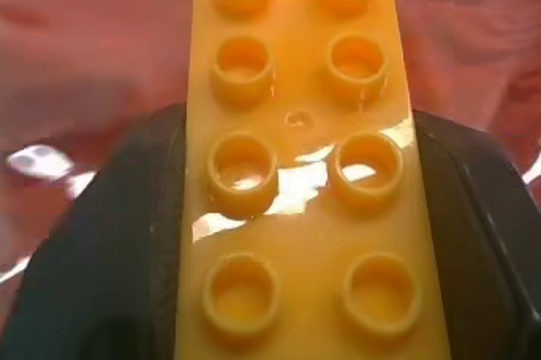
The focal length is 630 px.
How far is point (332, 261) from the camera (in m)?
0.076
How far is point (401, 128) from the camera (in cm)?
8.6
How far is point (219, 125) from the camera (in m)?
0.088
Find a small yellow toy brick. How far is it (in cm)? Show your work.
Pixel: (304, 229)
Edge pixels: (187, 167), (419, 167)
Apparent size = 419 - 187 = 232 px
True size ~ 3.1 cm
Depth = focal length * true size / apparent size = 630 * 3.1 / 232 = 8.4 cm
